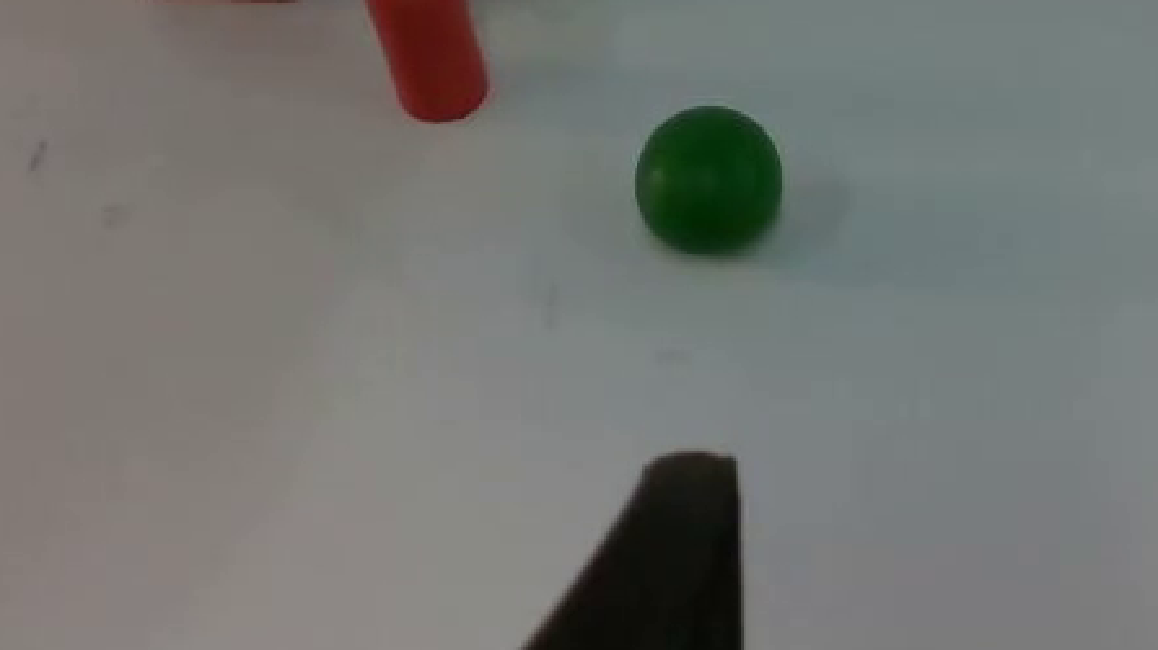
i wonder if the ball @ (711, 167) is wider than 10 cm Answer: No
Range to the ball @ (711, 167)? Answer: 45.7 cm
